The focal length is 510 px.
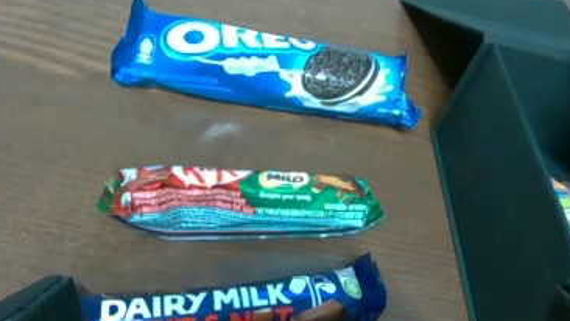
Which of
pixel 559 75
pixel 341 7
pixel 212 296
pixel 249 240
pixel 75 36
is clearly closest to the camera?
pixel 212 296

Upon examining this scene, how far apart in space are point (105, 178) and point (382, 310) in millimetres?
152

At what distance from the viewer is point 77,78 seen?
303 mm

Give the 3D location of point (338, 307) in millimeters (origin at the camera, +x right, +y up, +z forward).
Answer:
(23, -62, 218)

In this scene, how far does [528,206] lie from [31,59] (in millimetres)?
285

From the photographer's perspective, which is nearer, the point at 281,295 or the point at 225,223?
the point at 281,295

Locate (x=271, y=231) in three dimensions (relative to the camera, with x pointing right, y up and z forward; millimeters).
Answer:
(-6, -35, 256)

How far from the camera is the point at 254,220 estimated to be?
249 mm

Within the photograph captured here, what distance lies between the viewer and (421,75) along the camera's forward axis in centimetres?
38.1

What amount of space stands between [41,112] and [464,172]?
0.241 metres

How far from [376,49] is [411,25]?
5.8 cm

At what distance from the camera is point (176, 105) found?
0.308 metres

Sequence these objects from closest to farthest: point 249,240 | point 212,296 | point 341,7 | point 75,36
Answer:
point 212,296 → point 249,240 → point 75,36 → point 341,7

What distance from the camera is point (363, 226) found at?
0.871 ft

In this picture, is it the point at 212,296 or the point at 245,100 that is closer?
the point at 212,296

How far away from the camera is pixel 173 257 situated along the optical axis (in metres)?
0.245

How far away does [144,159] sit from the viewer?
0.277 meters

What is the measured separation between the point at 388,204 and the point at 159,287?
0.439 ft

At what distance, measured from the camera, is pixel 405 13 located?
1.425 ft

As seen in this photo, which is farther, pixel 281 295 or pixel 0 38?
pixel 0 38

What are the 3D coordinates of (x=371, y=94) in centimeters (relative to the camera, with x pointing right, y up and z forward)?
(5.2, 4.0, 30.2)

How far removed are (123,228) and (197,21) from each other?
0.128 m

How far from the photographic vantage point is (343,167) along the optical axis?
30.4 centimetres
